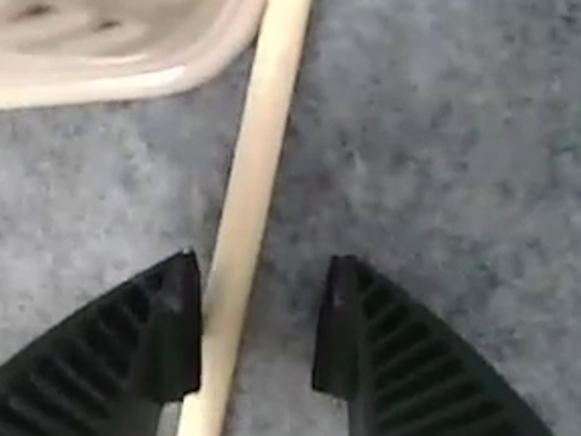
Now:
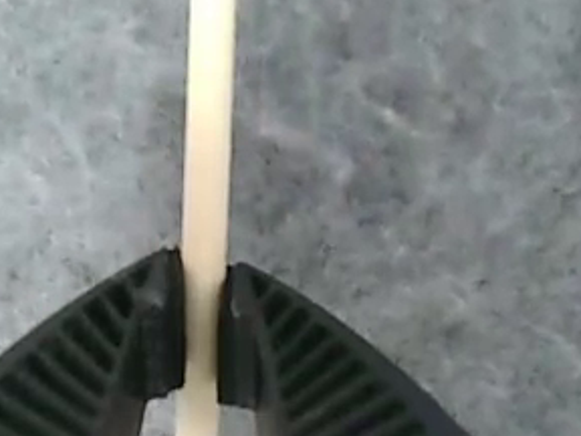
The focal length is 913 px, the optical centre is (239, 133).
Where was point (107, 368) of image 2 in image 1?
on the gripper
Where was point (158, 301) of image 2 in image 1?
on the gripper
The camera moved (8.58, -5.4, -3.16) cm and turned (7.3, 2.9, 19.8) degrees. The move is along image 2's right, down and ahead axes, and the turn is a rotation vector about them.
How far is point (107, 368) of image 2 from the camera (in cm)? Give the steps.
Same point in image 1: it moves with the camera, so can't triangulate
Depth ≈ 10.7 cm
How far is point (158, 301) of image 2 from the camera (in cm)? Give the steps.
Same point in image 1: it moves with the camera, so can't triangulate
Depth ≈ 11.7 cm
